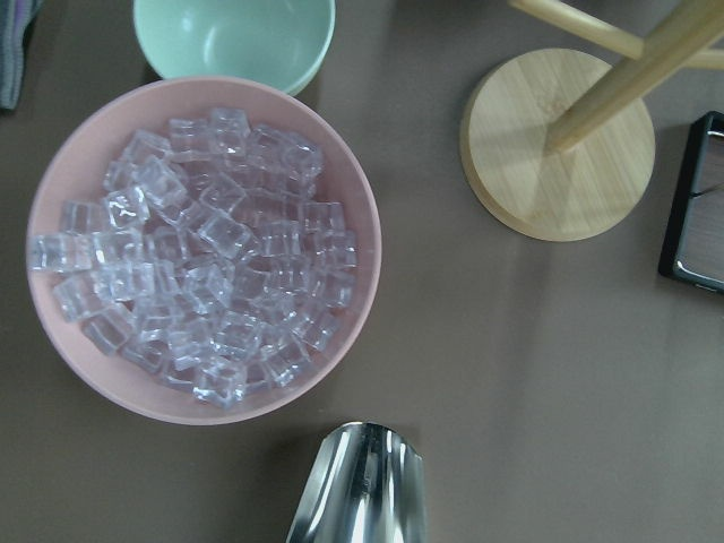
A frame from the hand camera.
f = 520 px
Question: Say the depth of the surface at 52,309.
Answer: 295 mm

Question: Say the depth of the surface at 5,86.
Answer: 388 mm

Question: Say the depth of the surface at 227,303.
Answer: 331 mm

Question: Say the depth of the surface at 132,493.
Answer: 371 mm

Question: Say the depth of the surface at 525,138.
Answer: 398 mm

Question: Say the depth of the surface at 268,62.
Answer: 395 mm

